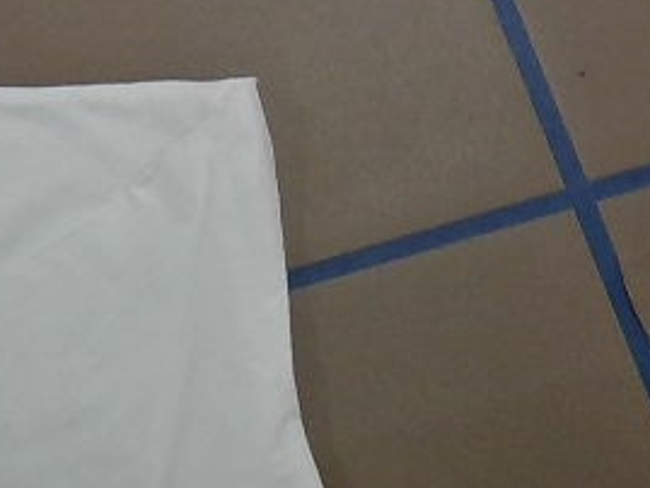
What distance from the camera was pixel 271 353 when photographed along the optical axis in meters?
0.484

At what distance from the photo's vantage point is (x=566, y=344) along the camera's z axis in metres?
0.489

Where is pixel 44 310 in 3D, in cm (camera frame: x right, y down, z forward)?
(-12.8, 3.0, 50.1)

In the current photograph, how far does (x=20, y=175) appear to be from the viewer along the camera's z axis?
1.739 feet

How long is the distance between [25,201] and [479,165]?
0.696ft

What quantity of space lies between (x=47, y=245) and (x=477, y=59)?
220 millimetres

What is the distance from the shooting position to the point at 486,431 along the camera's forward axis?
0.476 meters

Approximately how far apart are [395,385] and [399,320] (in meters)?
0.030

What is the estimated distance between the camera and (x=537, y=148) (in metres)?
0.526

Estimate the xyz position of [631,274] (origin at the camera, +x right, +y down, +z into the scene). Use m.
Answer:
(0.131, 0.014, 0.500)

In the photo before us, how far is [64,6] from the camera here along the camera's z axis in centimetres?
56.8

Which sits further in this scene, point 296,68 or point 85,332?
point 296,68

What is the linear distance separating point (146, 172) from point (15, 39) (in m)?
0.106

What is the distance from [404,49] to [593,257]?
134mm

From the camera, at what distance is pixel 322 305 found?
19.71 inches

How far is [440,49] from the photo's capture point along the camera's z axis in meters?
0.548

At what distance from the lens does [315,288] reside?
0.504m

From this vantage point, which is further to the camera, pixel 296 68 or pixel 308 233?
pixel 296 68

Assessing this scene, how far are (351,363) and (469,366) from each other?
5.0 centimetres

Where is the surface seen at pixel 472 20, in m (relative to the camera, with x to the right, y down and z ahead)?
(0.069, -0.105, 0.553)
